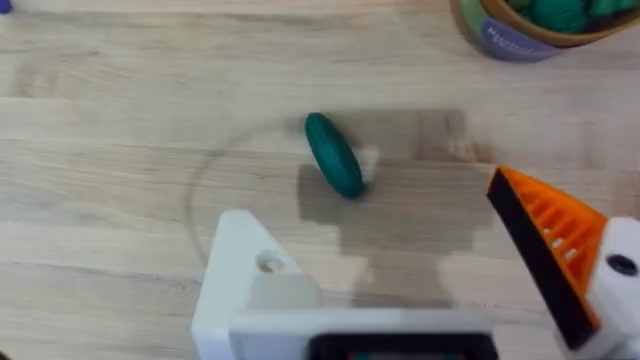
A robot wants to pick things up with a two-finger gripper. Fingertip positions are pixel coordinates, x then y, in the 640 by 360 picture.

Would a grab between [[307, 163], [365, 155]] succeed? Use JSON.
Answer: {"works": true}

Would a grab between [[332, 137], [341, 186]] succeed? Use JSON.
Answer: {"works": false, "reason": "too_narrow"}

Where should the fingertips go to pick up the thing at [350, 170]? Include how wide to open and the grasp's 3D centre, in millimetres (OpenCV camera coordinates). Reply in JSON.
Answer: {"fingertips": [[309, 168], [360, 143]], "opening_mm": 57, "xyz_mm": [17, -27, 364]}

